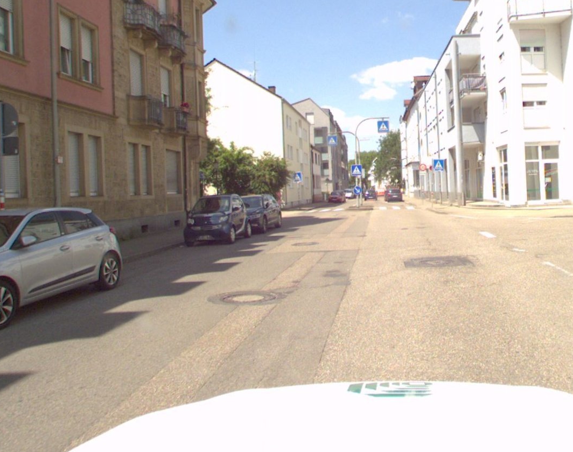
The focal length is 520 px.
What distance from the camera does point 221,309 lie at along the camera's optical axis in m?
7.12

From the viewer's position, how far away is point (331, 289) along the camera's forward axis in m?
7.95

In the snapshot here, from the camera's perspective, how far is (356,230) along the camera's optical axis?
60.7ft

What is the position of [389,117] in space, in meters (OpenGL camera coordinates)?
(7.40, 7.61, -35.85)

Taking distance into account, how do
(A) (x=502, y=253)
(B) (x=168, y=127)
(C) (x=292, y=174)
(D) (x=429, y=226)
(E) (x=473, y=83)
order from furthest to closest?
(C) (x=292, y=174) → (E) (x=473, y=83) → (B) (x=168, y=127) → (D) (x=429, y=226) → (A) (x=502, y=253)

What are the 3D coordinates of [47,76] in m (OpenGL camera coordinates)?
(-6.21, 4.01, -15.15)

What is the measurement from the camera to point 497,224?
17040 millimetres

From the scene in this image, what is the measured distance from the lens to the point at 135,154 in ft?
65.8

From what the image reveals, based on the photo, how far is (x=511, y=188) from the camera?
25.3 m

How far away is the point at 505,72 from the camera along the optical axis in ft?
82.2

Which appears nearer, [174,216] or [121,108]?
[121,108]

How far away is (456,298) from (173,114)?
17.4 m

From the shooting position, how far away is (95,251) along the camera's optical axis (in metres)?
9.26

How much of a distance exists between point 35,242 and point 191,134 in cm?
1719

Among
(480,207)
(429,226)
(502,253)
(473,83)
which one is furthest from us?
(473,83)

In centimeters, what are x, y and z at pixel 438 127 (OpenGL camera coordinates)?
(1203, 760, -3913)

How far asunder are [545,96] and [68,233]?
77.9 feet

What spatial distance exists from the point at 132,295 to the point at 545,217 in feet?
53.3

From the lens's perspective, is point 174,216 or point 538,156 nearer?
point 174,216

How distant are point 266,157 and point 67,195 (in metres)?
31.2

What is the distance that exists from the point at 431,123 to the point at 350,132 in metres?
7.58

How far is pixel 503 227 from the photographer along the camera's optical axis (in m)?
15.5

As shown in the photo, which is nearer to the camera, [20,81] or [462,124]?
[20,81]
